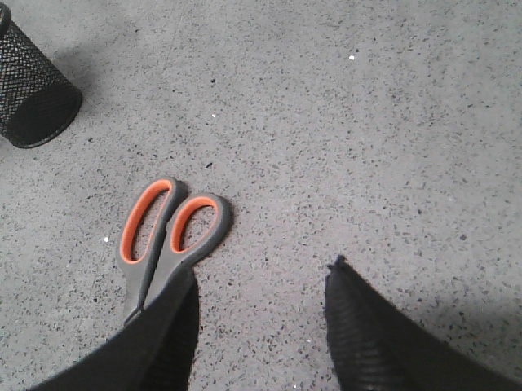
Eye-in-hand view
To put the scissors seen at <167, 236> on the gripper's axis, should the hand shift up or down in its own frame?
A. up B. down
B.
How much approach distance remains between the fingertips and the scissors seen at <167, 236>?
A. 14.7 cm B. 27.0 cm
A.
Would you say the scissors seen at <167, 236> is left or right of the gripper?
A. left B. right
A.
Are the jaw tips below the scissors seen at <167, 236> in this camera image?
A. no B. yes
B.
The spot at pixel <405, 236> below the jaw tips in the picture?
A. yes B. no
B.
